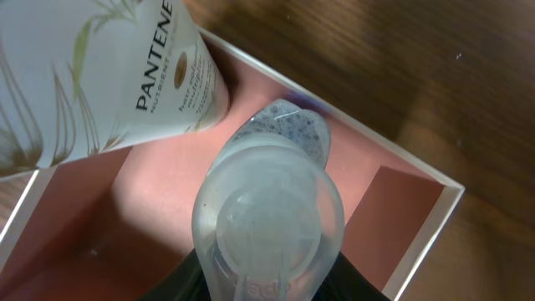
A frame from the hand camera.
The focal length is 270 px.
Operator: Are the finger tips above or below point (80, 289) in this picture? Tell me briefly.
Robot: In the picture, the finger tips are above point (80, 289).
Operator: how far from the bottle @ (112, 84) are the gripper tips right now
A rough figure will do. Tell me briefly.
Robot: The bottle @ (112, 84) sits 3 in from the gripper's fingertips.
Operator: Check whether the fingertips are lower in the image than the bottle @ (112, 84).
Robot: Yes.
